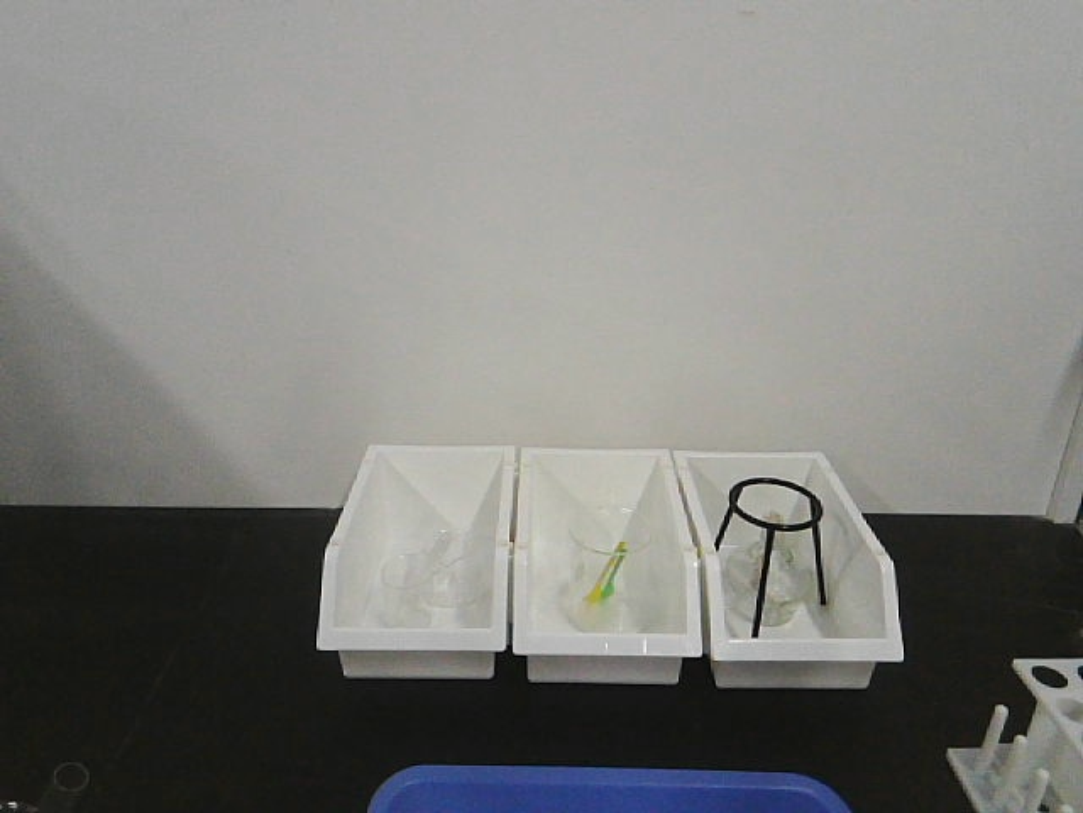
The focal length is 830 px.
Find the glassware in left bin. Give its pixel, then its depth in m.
(415, 591), 0.804 m
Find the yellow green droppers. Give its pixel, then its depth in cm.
(604, 585), 78.7 cm
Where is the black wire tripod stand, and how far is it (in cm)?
(748, 483), 85.2 cm
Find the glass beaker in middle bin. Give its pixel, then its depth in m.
(610, 546), 0.880 m
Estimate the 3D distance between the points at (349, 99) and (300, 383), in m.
0.30
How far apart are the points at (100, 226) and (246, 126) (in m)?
0.19
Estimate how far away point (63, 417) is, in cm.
92.4
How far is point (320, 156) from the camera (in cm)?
80.5
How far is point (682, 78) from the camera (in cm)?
77.2
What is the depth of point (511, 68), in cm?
76.8
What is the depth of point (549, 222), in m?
0.83
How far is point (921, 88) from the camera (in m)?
0.77
